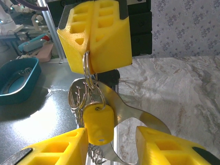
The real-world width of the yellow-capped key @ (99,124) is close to 2.3 cm.
